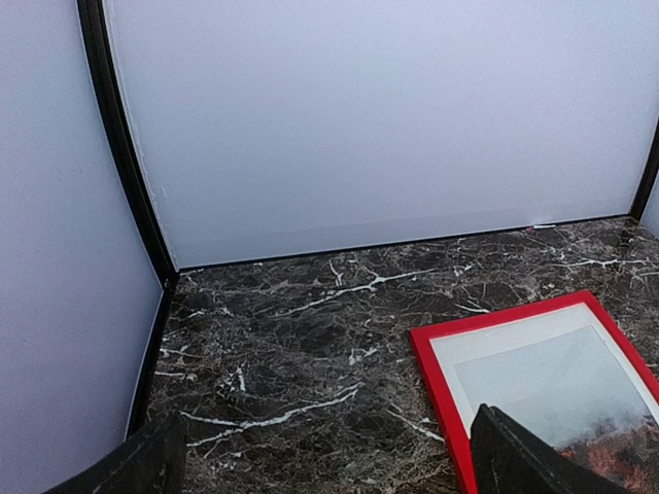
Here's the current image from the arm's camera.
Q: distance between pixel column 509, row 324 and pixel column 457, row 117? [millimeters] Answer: 353
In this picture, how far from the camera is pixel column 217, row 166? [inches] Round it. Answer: 22
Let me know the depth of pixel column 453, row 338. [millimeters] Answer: 450
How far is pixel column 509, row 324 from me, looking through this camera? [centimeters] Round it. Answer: 46
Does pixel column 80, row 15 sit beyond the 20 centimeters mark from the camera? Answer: Yes.
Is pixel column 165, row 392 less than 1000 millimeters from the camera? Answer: Yes.
